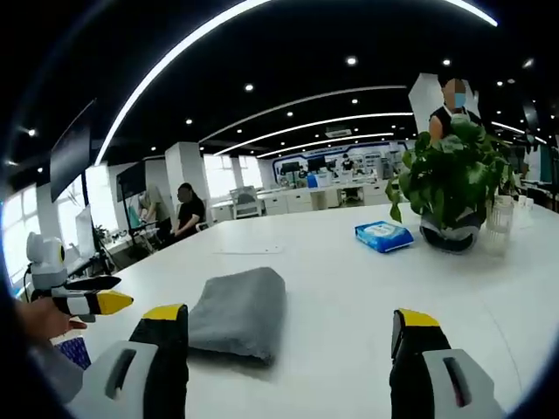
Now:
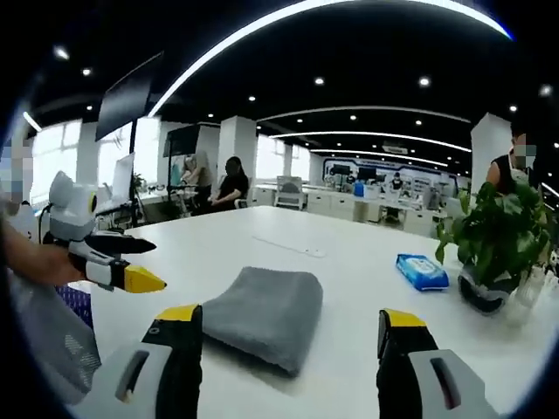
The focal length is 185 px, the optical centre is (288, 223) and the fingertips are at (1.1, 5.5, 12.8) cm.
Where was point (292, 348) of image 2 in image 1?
[261, 338]
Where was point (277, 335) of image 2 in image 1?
[245, 328]
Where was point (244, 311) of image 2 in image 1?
[213, 316]
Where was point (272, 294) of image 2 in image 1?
[236, 295]
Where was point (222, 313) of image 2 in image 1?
[194, 324]
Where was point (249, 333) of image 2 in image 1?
[220, 333]
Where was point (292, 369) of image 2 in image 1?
[265, 356]
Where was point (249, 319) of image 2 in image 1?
[218, 321]
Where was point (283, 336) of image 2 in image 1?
[250, 328]
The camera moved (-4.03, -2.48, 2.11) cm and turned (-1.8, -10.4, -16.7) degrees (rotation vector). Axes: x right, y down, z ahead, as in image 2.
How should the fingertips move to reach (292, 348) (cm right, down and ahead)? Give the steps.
Same point in image 1: (261, 338)
Lens distortion: too large to triangulate
Estimated depth ≈ 18.2 cm
Right of the camera ≈ 0.5 cm
Down from the camera ≈ 14.8 cm
From the fingertips = (right, down, depth) − fingertips = (0.5, 14.8, 18.2) − (1.1, 5.5, 12.8) = (-0.6, 9.3, 5.4) cm
Would the fingertips close on that exact spot? no
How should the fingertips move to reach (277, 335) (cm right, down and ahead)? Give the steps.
Same point in image 1: (245, 328)
Lens distortion: too large to triangulate
Estimated depth ≈ 19.3 cm
Right of the camera ≈ -1.3 cm
Down from the camera ≈ 13.6 cm
From the fingertips = (right, down, depth) − fingertips = (-1.3, 13.6, 19.3) − (1.1, 5.5, 12.8) = (-2.4, 8.1, 6.5) cm
Would the fingertips close on that exact spot? no
